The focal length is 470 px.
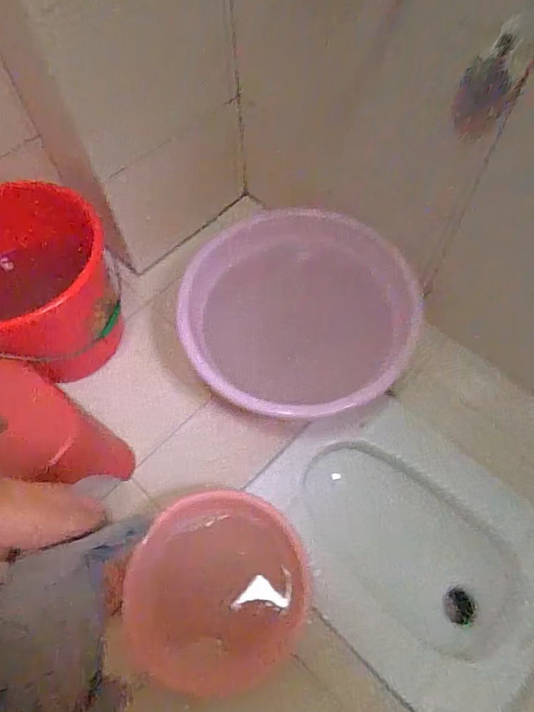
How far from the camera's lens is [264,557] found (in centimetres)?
82.3

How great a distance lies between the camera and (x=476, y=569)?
2.998 feet

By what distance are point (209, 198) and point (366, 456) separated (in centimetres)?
105.2

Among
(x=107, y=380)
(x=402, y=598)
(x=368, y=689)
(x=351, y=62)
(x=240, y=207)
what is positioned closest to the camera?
(x=368, y=689)

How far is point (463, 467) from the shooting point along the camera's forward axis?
947mm

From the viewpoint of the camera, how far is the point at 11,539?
336mm

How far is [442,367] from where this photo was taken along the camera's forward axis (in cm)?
98.0

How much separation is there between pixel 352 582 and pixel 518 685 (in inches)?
12.54

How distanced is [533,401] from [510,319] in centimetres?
16.6

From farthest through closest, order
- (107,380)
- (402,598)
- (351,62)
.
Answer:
(107,380) > (402,598) > (351,62)

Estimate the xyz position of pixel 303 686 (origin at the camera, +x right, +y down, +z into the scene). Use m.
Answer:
(0.061, 0.551, 0.785)

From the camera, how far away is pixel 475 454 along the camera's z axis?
0.943m

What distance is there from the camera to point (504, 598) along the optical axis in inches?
34.76

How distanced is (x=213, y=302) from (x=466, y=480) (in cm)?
66.4

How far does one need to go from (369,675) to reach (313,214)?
83.2 cm

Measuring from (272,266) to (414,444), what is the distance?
1.594 feet

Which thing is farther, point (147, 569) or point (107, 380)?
point (107, 380)

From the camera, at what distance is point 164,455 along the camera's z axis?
0.981 meters

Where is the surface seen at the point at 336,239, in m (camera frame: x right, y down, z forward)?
(0.143, -0.239, 0.969)

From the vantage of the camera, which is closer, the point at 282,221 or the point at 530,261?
the point at 530,261

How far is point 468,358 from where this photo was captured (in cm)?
96.3

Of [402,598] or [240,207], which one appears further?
[240,207]

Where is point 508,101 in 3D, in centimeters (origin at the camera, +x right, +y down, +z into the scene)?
(34.1, -36.0, 66.6)
